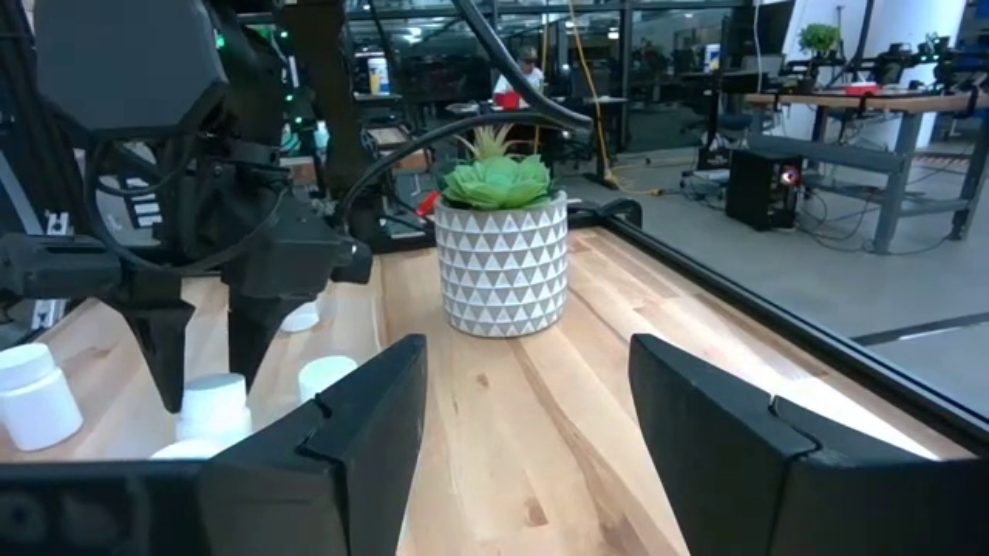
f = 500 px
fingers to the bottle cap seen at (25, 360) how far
42.5 cm

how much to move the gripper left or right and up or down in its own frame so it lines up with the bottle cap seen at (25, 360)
left by 34.4 cm, down by 12.5 cm

